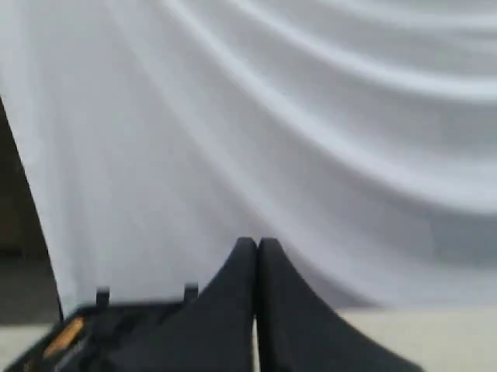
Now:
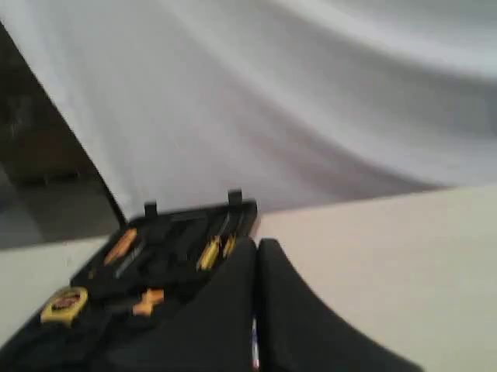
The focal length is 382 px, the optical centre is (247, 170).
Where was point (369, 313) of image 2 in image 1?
out of view
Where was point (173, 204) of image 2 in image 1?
[124, 299]
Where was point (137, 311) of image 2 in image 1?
out of view
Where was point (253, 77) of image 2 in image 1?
[222, 184]
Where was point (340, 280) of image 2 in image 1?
out of view
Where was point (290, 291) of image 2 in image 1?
on the gripper
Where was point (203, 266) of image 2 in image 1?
hidden
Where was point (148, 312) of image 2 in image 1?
out of view
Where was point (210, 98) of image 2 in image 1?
[180, 197]
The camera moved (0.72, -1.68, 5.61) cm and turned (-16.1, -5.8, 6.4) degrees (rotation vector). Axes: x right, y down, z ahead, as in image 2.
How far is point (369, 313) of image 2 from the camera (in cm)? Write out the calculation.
Match in image 1: out of view, so can't triangulate
Estimated depth ≈ 40.8 cm
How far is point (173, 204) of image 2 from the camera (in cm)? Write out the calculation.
Match in image 1: (124, 299)
Lens distortion: small
Corrected for the turn = (124, 299) rotated by (16.1, 5.8, -6.4) degrees = (179, 195)
Parallax in y = 195 − 204 = -9 px, too small to triangulate
Estimated depth ≈ 86.6 cm
